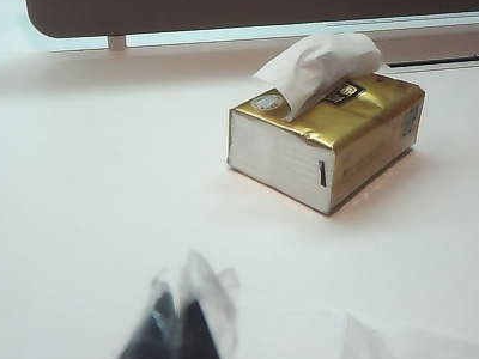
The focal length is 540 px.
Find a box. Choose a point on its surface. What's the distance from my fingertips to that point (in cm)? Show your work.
Where the fingertips would meet: pixel (176, 317), depth ≈ 9.5 cm
Box: pixel (340, 146), depth ≈ 36.8 cm
Ahead = object depth - fingertip depth = 36.8 - 9.5 = 27.3 cm
Right of the fingertips ≈ 8.5 cm
Down from the fingertips ≈ -0.6 cm
Distance = √(ahead² + right² + down²) = √(27.3² + 8.5² + (-0.6)²) = 28.6 cm
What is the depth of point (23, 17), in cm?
83.1
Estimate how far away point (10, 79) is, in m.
0.61
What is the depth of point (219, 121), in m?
0.52
